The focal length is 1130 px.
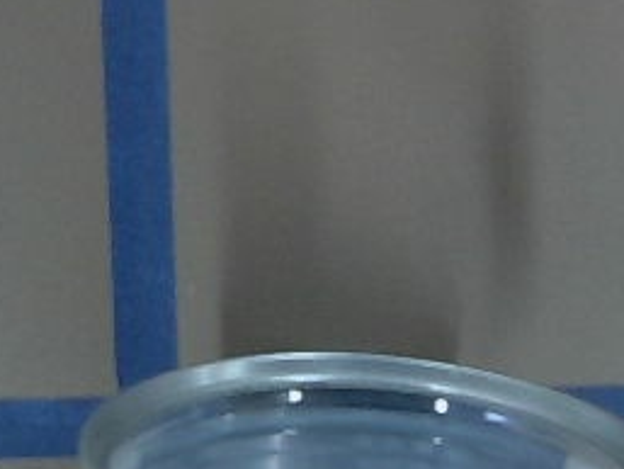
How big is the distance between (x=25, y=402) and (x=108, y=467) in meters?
0.019

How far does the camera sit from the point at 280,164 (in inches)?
7.06

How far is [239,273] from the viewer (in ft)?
0.597

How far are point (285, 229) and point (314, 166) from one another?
1.1 centimetres

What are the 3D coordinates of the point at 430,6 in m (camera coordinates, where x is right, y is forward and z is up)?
(0.019, 0.176, 0.036)

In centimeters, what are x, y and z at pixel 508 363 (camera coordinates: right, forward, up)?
(3.2, 18.7, -2.1)

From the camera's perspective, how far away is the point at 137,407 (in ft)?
0.592

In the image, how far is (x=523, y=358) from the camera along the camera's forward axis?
0.615 feet

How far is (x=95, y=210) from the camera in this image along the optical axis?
0.585 ft

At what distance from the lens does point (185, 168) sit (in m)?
0.178

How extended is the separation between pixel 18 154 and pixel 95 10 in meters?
0.026

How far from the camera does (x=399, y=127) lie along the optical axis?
0.180 m

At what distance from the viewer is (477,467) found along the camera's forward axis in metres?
0.184

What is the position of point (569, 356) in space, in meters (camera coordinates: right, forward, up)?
(0.042, 0.188, -0.020)

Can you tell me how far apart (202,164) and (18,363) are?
0.144 feet

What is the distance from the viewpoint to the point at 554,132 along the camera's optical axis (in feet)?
0.595

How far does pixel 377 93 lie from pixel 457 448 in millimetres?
58

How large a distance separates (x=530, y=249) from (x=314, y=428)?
4.5cm
